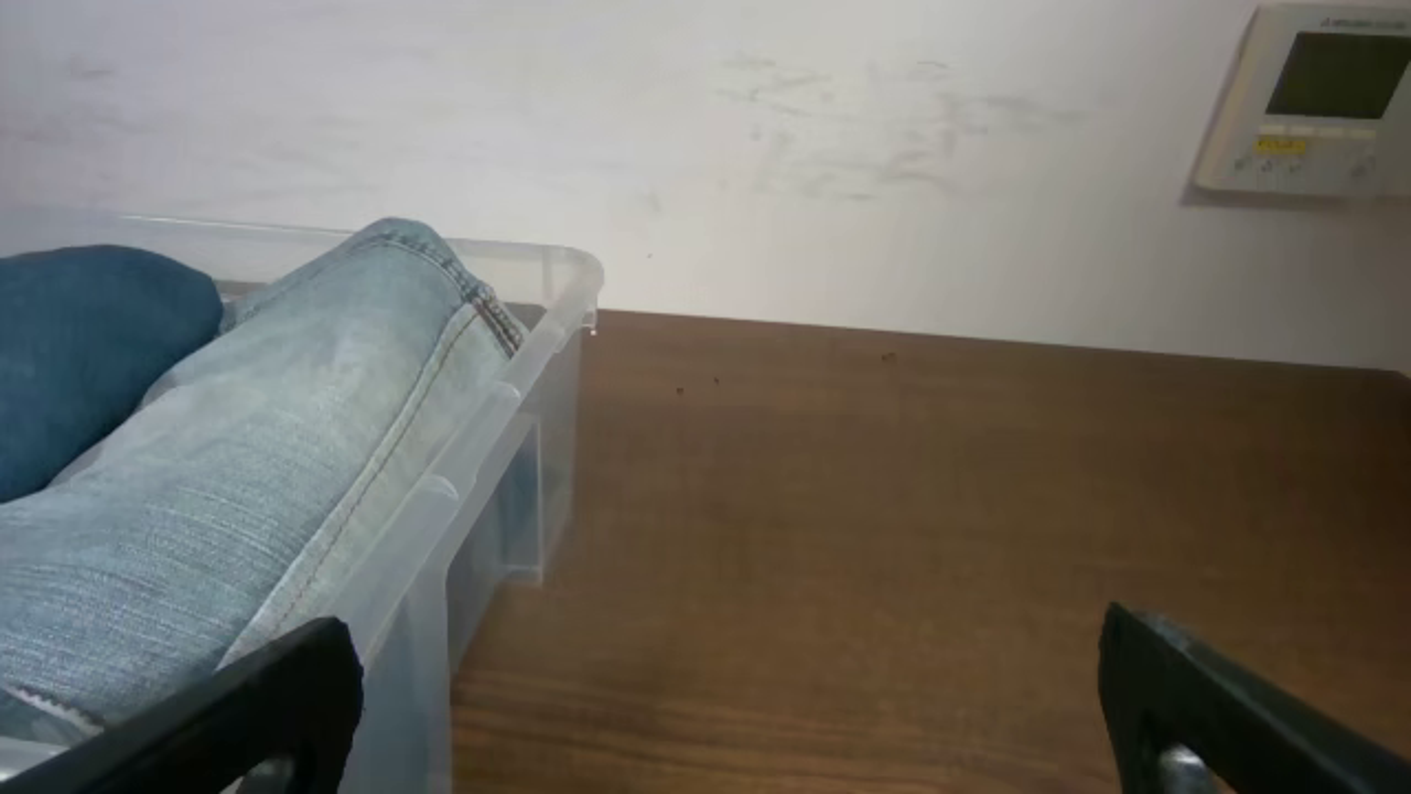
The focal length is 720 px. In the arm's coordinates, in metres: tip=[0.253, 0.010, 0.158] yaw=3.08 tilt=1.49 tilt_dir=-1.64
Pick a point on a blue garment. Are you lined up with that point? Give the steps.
Blue garment: at (188, 543)
Where the gripper would land if lowered straight down: below the image
Offset right in the image ~ -0.129 m
Offset up in the image ~ 0.074 m
Image right, in the arm's axes = (cos(yaw), sin(yaw)) = (cos(3.08), sin(3.08)) = (-0.998, 0.062)
Image up, in the arm's axes = (-sin(yaw), cos(yaw)) = (-0.062, -0.998)
Move = offset right * image right + offset up * image up = -0.129 * (-0.998, 0.062) + 0.074 * (-0.062, -0.998) = (0.124, -0.082) m
New position = tip + move = (0.253, 0.010) + (0.124, -0.082) = (0.377, -0.072) m
Distance to move = sqrt(0.124**2 + (-0.082)**2) = 0.149 m
Lined up (within 0.02 m)? 0.149 >= 0.02, so no
